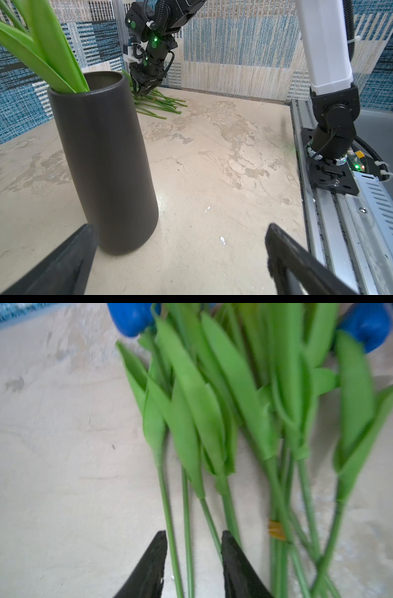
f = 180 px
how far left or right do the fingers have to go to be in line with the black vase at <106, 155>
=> left by 69 mm
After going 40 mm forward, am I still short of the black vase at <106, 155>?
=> yes
